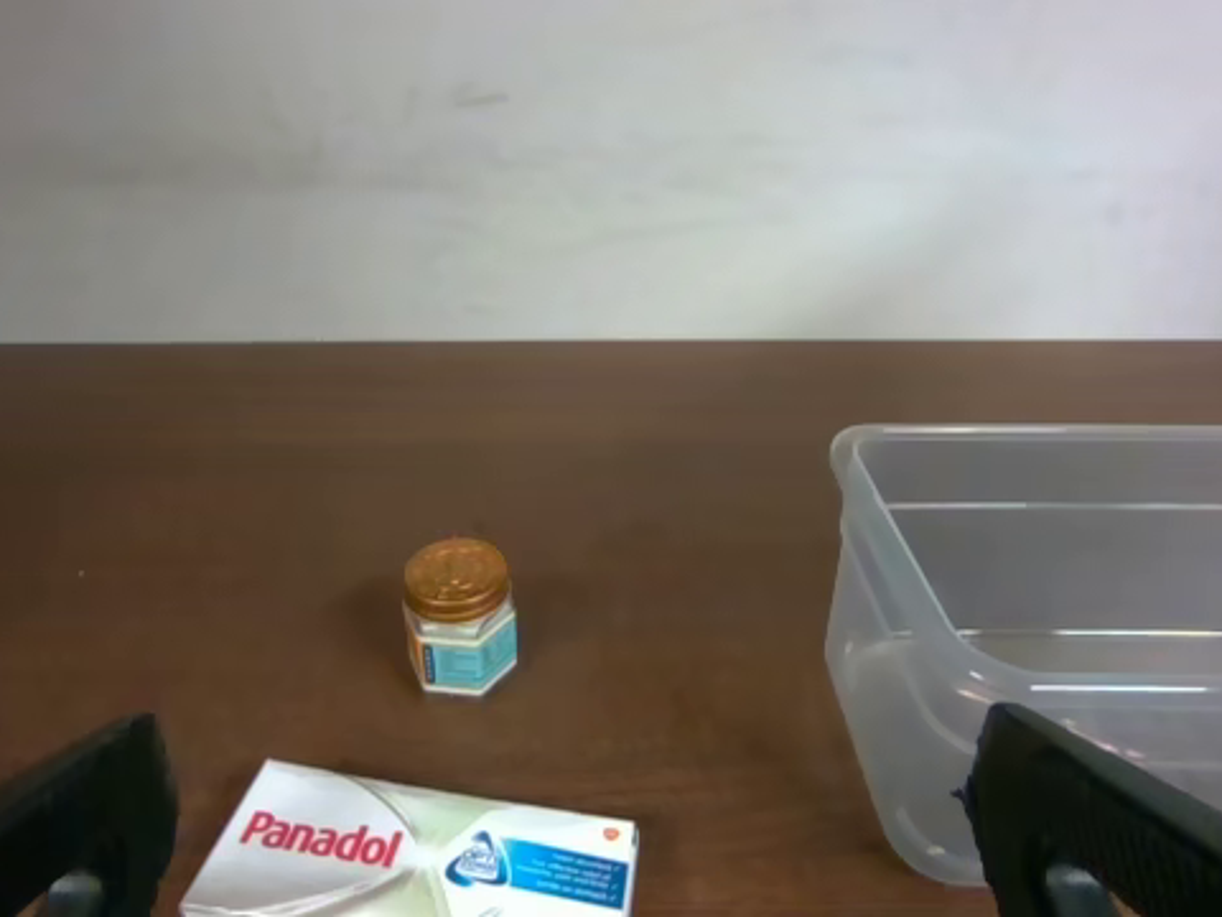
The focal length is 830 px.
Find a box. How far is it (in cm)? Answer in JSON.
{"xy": [342, 844], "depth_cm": 23.8}
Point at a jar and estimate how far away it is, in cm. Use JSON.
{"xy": [456, 574], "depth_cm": 30.9}
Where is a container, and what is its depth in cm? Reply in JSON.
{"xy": [1123, 576], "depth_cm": 35.4}
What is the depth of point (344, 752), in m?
0.30
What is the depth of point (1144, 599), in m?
0.36
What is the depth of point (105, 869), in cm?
8.2
